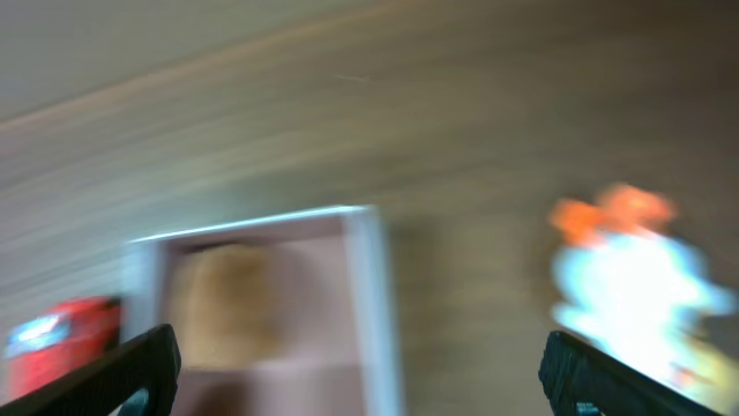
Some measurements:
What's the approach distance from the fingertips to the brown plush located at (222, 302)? 167 millimetres
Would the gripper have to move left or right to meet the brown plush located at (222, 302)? Left
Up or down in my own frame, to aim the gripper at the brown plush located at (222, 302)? Down
